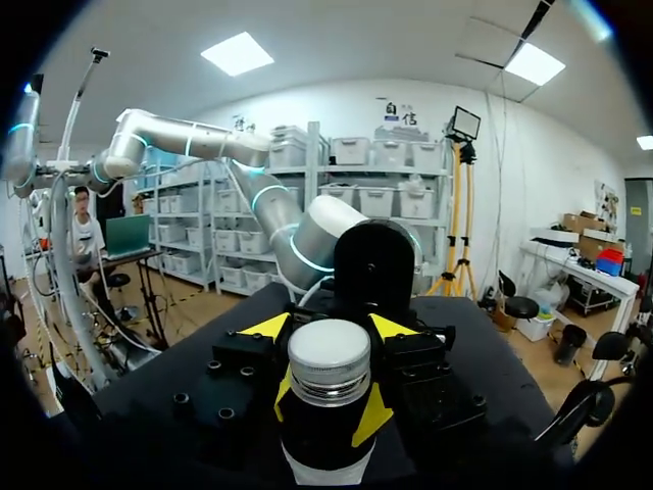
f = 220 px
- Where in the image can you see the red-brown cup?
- not in frame
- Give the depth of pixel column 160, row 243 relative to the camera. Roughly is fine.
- 240 centimeters
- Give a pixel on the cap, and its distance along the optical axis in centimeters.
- column 330, row 358, 8 centimeters
